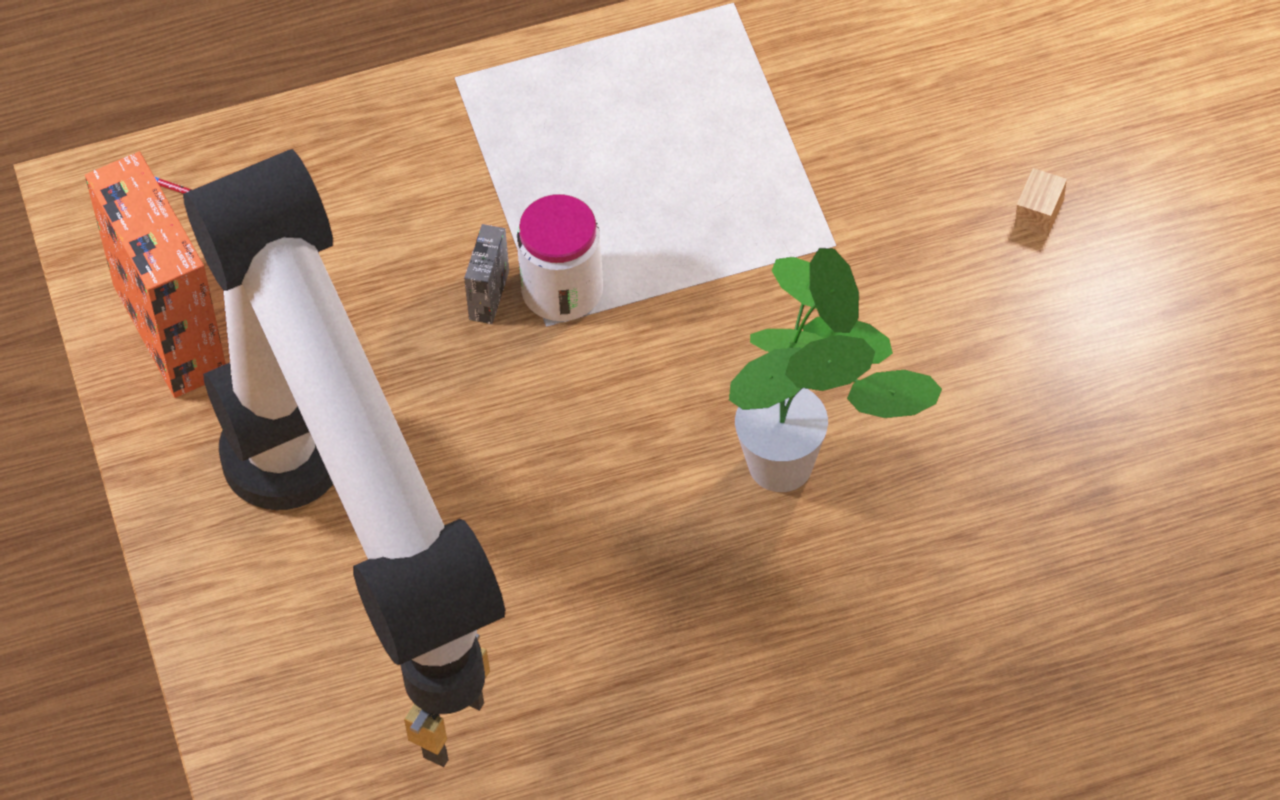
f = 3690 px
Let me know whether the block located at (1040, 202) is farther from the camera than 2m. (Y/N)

Y

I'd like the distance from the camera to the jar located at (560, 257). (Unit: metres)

3.85m

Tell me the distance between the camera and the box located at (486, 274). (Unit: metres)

3.89m

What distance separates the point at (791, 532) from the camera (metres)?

3.81m

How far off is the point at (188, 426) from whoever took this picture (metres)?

3.89m

